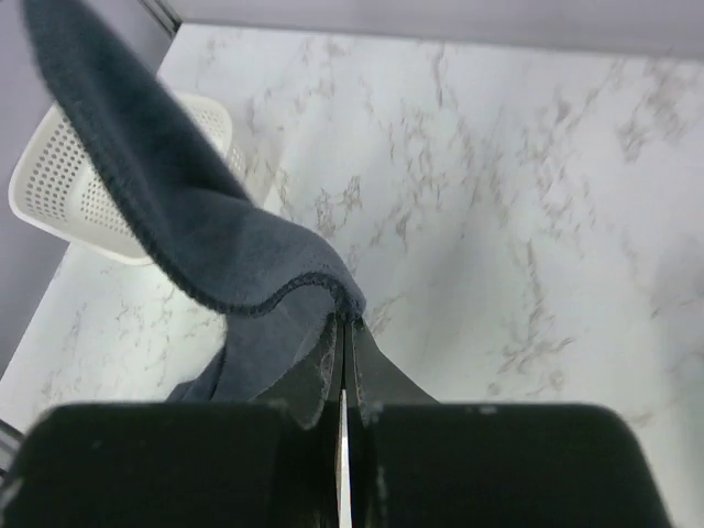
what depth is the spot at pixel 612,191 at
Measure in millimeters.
466 millimeters

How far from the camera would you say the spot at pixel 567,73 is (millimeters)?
522 millimeters

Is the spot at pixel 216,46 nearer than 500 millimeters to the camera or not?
No

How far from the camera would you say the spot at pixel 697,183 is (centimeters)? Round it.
44 centimeters

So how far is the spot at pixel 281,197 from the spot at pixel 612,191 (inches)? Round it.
16 inches

